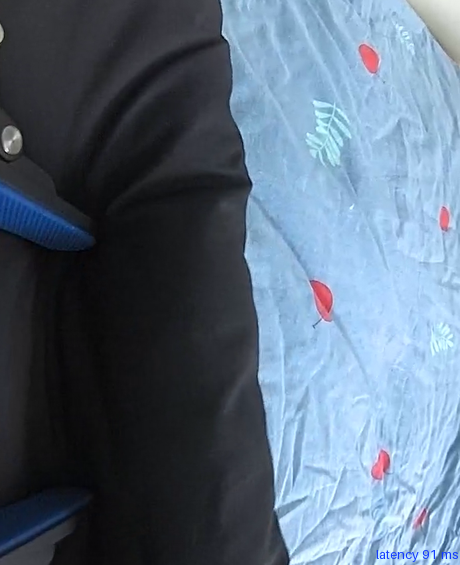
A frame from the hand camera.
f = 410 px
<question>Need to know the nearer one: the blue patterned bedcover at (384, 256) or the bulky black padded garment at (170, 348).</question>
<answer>The bulky black padded garment</answer>
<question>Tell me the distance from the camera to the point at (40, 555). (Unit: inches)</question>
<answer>2.6in</answer>
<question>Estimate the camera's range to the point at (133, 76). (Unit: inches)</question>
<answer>4.6in</answer>
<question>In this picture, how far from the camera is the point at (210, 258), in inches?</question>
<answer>4.1in</answer>
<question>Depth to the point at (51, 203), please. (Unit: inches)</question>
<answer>3.5in</answer>
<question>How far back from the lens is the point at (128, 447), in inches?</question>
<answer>3.5in</answer>
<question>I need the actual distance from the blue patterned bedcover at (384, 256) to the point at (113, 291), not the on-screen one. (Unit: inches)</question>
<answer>16.2in</answer>
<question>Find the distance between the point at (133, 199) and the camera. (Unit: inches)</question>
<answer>4.3in</answer>
